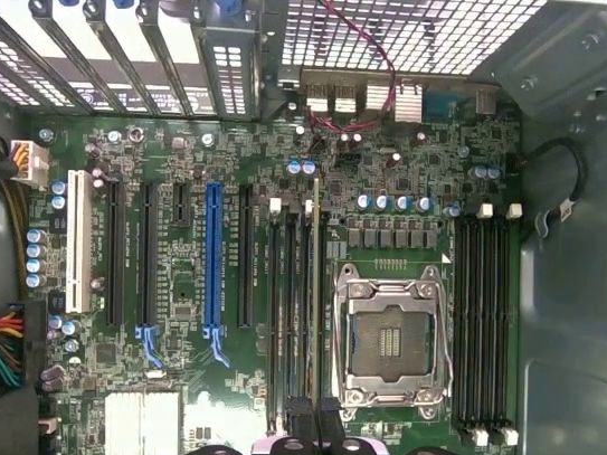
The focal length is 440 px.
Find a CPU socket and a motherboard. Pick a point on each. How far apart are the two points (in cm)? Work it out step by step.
CPU socket: at (389, 341), depth ≈ 29.1 cm
Motherboard: at (225, 268), depth ≈ 28.4 cm
Offset across the image ≈ 11.7 cm
Depth offset = 29.1 - 28.4 = 0.7 cm
Straight-line distance = √(offset across the image² + depth offset²) = √(11.7² + 0.7²) = 11.7 cm
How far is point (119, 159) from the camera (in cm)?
27.9
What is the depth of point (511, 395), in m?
0.30
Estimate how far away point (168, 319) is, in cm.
28.1
